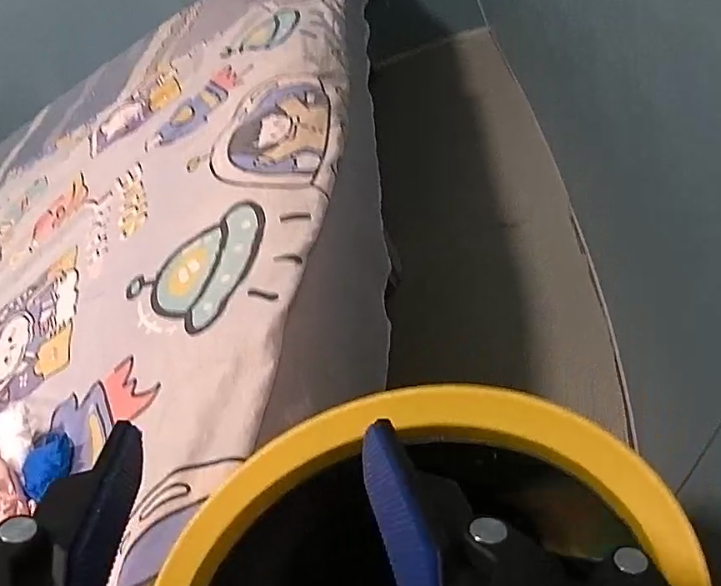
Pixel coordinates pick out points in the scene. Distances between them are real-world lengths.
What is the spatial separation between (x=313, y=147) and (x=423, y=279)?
470 mm

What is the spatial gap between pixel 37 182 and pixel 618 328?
48.66 inches

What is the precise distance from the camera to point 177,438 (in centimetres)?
37.7

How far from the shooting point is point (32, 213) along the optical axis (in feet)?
2.94

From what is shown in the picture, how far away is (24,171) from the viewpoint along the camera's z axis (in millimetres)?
1161

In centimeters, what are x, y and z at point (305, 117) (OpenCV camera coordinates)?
(-6.6, -22.7, 63.8)

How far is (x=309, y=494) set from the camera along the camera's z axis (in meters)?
0.26

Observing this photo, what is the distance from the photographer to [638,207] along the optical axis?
18.55 inches

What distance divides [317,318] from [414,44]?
140.9cm

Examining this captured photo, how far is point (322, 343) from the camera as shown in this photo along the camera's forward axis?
0.45 m

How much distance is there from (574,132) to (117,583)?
2.629 ft

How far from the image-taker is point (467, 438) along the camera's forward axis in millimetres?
238

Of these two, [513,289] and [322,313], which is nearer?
[322,313]

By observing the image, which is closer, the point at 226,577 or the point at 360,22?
the point at 226,577

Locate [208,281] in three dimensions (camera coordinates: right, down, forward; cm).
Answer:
(-14.7, -1.2, 48.5)

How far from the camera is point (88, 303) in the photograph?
56.5 cm

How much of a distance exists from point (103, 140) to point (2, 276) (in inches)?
13.57

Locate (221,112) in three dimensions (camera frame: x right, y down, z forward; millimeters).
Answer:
(-200, -272, 715)

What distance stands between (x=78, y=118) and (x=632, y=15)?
53.65 inches

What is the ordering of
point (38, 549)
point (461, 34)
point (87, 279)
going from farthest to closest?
point (461, 34) > point (87, 279) > point (38, 549)

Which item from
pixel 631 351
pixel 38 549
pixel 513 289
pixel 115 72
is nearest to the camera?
pixel 38 549

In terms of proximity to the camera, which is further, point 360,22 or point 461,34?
point 461,34

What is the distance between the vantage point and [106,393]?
449 millimetres
